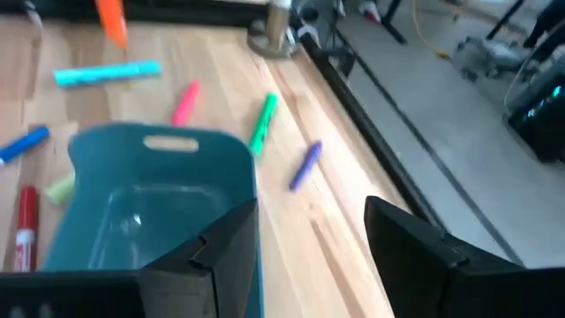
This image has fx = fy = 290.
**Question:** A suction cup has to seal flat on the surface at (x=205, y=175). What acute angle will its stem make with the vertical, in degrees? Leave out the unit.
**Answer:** 81

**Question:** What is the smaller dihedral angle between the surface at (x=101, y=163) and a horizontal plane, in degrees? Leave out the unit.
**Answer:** 80

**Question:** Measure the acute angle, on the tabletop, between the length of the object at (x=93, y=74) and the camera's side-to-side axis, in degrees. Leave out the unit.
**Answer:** 32

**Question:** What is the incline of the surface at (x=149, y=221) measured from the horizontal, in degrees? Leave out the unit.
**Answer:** 3

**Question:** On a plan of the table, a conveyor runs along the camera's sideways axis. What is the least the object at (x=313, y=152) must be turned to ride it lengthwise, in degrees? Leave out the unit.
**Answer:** 62

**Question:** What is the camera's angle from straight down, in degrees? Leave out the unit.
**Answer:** 41

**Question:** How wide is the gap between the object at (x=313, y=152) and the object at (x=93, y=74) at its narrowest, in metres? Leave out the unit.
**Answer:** 0.233

